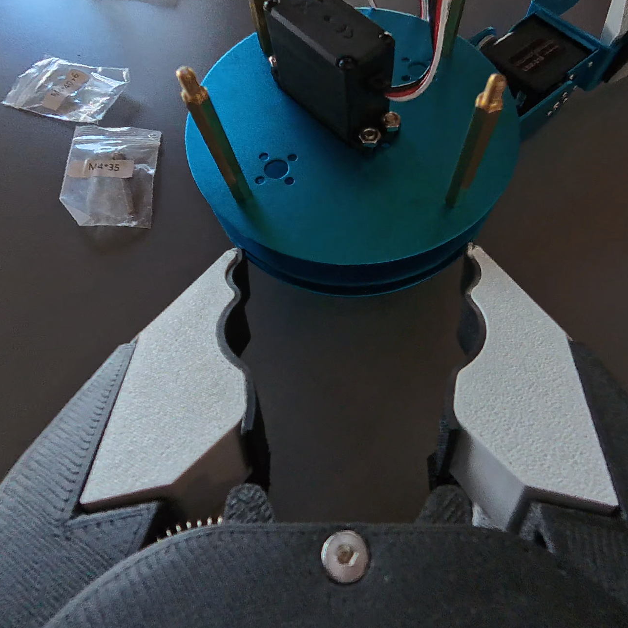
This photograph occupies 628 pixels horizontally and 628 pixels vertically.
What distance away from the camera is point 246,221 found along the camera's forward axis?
12.7 cm

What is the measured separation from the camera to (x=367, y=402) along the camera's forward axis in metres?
0.158

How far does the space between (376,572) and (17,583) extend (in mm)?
47

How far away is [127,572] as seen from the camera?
0.180 feet

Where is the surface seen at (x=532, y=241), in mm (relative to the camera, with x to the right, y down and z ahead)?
(107, -36, 176)

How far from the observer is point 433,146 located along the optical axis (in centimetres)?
12.8

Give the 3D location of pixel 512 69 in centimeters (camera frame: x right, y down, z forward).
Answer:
(10.4, -12.7, 18.1)

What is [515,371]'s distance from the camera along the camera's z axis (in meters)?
0.078

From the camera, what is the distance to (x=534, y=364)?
3.12 inches

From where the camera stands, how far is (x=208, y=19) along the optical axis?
24.6 cm

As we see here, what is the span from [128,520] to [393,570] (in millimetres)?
39

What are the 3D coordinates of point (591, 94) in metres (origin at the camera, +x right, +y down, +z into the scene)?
(0.167, -0.132, 0.205)

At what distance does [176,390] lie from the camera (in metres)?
0.083

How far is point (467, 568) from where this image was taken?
0.164 ft
